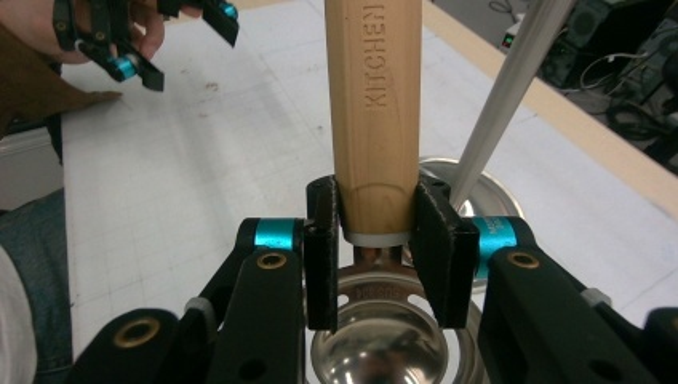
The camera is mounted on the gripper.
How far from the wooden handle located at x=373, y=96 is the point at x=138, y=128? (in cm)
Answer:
38.6 cm
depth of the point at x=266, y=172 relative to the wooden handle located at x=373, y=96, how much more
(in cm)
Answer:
27.0 cm
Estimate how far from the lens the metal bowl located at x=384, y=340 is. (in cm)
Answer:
9.1 cm
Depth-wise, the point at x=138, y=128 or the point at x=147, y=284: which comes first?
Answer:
The point at x=147, y=284
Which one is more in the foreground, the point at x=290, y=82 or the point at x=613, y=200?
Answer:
The point at x=613, y=200
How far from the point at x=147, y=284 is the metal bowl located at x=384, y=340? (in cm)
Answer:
25.4 cm
